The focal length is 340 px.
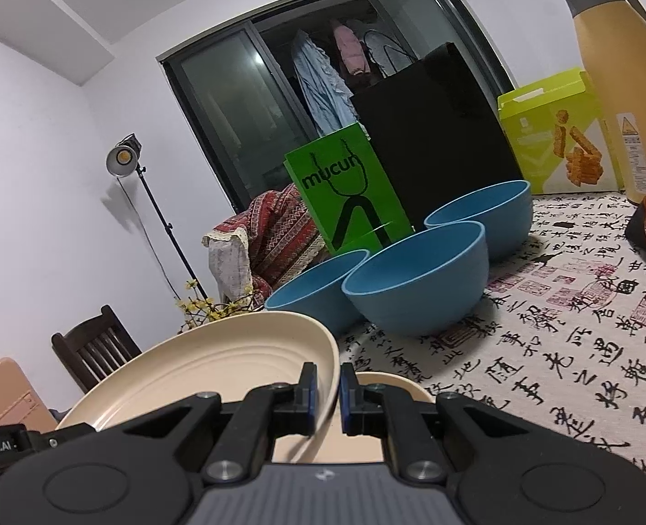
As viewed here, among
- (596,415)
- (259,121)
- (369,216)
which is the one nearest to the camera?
(596,415)

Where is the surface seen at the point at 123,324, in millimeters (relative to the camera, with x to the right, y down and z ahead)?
(-921, 269, 1356)

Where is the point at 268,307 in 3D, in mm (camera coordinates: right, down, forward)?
(-67, 55, 414)

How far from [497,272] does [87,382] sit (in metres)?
1.18

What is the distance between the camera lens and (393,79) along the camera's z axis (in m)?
0.61

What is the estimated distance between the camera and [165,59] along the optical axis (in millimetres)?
1931

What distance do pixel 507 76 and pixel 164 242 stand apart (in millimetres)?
2900

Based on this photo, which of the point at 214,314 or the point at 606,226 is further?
the point at 214,314

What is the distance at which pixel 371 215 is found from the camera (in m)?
0.71

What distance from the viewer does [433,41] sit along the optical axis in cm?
217.9

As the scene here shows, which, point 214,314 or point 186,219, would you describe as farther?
point 186,219

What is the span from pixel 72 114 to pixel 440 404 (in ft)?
8.05

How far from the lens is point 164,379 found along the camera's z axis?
0.21 m

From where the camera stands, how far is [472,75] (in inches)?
21.00

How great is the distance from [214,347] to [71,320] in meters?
1.17

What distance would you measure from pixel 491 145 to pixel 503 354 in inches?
19.29

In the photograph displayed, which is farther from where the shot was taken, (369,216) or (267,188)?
(267,188)

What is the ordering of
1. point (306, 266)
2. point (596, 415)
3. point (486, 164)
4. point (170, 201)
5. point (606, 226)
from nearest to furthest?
point (596, 415)
point (606, 226)
point (486, 164)
point (306, 266)
point (170, 201)

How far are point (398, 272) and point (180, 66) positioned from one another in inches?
94.95

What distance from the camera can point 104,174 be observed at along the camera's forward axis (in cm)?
179.5

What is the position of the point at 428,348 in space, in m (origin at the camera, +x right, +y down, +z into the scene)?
(0.096, 0.078, 0.294)

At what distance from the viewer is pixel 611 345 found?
162 millimetres

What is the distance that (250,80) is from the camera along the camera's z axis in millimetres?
2100
